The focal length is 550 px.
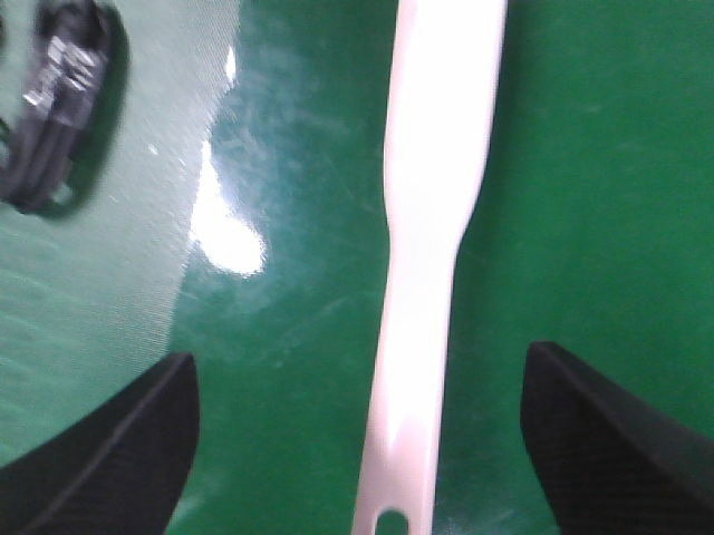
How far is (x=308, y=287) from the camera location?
26.3cm

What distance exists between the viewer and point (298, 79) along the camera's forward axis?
0.27 m

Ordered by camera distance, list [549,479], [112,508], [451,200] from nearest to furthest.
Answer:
[112,508] < [549,479] < [451,200]

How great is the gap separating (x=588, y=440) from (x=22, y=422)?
26.8 cm

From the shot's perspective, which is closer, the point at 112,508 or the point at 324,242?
the point at 112,508

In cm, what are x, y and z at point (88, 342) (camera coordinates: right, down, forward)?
(-12.8, 4.6, 26.4)

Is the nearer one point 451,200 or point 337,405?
point 451,200

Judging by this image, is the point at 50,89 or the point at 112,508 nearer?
the point at 112,508

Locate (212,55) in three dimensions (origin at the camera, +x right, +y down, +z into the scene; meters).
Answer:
(-0.070, -0.093, 0.268)

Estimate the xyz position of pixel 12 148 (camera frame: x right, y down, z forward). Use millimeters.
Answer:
(-159, -45, 257)

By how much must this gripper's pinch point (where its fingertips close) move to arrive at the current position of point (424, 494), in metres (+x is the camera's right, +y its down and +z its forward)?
(0.022, 0.054, 0.067)

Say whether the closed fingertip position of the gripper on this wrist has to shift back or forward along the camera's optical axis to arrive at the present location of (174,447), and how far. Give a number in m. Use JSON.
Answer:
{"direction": "back", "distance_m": 0.019}

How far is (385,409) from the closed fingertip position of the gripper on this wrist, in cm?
7.0

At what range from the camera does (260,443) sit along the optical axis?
263mm

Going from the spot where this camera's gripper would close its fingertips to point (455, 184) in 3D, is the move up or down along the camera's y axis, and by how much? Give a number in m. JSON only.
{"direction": "up", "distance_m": 0.054}

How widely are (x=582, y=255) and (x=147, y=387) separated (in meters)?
0.22

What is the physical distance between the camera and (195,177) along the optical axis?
0.27 meters

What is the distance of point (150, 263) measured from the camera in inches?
10.43

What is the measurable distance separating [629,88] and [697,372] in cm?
13.6

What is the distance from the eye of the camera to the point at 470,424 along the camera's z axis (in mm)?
261

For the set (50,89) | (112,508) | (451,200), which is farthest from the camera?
(50,89)

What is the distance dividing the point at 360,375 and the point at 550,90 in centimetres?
16.2

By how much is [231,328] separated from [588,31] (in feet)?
0.72

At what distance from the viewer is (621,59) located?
10.35 inches

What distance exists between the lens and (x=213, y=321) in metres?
0.26

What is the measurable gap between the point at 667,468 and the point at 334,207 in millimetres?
201

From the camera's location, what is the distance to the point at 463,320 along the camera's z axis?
26.1cm
